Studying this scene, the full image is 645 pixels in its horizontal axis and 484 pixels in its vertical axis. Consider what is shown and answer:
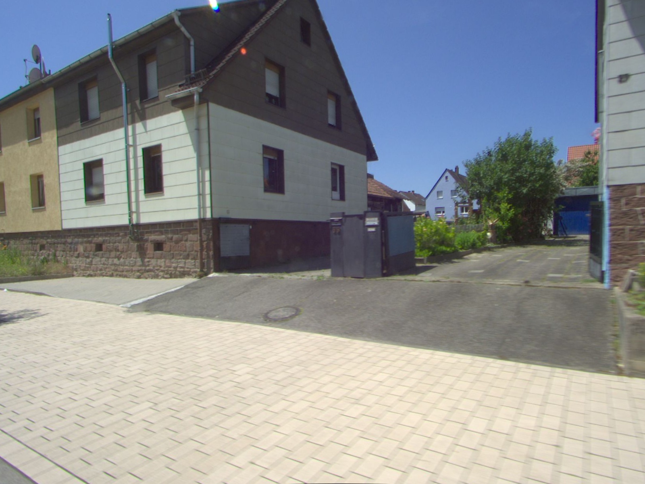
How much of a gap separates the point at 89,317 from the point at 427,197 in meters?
64.4

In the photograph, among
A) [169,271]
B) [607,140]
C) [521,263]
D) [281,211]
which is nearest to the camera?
[607,140]

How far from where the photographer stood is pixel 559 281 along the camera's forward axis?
7.14 metres

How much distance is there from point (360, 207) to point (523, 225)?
6958 millimetres

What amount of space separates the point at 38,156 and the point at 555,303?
66.6ft

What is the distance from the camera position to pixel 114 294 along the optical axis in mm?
10416

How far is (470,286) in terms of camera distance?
7.08m

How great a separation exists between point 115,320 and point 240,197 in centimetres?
540

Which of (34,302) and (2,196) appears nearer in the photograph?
(34,302)

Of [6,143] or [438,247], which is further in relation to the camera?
[6,143]

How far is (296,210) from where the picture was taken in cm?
1429

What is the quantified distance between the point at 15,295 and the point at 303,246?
8.63 metres

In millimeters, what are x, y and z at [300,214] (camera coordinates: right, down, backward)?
(-777, -963, -14551)

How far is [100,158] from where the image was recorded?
579 inches

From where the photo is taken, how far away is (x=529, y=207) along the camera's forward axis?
1869 centimetres

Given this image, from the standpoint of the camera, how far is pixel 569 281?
6999mm

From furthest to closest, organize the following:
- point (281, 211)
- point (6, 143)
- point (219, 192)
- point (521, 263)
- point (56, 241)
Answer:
1. point (6, 143)
2. point (56, 241)
3. point (281, 211)
4. point (219, 192)
5. point (521, 263)

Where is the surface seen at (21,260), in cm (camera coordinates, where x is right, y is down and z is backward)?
(-1231, 75, -1672)

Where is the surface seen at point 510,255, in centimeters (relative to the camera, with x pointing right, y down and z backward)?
(575, 38, -1188)

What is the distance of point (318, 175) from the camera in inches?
607

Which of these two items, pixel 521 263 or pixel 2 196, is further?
pixel 2 196

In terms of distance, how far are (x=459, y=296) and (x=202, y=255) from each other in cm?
749

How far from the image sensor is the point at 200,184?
37.4 feet
